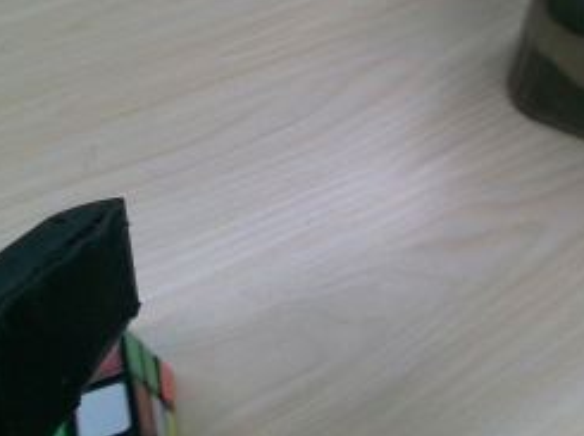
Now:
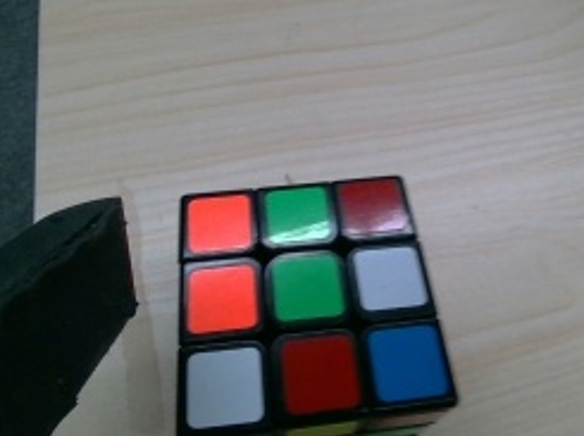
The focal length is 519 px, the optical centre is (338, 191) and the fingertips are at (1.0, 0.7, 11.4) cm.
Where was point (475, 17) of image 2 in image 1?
[251, 109]
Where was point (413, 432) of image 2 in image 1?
out of view
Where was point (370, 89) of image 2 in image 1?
[157, 199]
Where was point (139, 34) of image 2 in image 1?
out of view
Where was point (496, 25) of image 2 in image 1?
[269, 113]
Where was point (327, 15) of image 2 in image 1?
[120, 133]
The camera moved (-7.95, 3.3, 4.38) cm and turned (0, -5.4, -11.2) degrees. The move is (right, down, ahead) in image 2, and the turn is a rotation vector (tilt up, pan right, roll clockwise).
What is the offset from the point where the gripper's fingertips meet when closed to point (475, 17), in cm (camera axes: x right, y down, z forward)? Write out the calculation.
Match in image 1: (251, 109)
Lens distortion: small
Corrected for the turn = (251, 109) rotated by (0, 5.4, 11.2) degrees = (318, 99)
Shift in x = 318 − 475 = -157 px
Pixels from centre = 318 − 338 = -20 px
Depth = (focal length × move right − pixels from centre × move ahead) / shift = (519 × (-7.95) − (-20) × 4.38) / (-157) = (-4126.05 − (-87.6)) / (-157) = -4038.45 / (-157) = 25.7 cm
Right of the camera = (x − centre x) × depth / focal length = (475 − 338) × 25.7 / 519 = 6.8 cm
Down from the camera = (y − centre y) × depth / focal length = (17 − 191) × 25.7 / 519 = -8.6 cm
Offset = (right, down, depth) − fingertips = (6.8, -8.6, 25.7) − (1.0, 0.7, 11.4) = (5.8, -9.3, 14.3) cm
Between the fingers? no
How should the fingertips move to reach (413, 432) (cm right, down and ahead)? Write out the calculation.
Match in image 1: out of view, so can't triangulate
Estimated depth ≈ 13.2 cm
Right of the camera = (x − centre x) × depth / focal length = (413 − 338) × 13.2 / 519 = 1.9 cm
Down from the camera = (y − centre y) × depth / focal length = (432 − 191) × 13.2 / 519 = 6.1 cm
Offset = (right, down, depth) − fingertips = (1.9, 6.1, 13.2) − (1.0, 0.7, 11.4) = (0.9, 5.4, 1.8) cm
Between the fingers? no
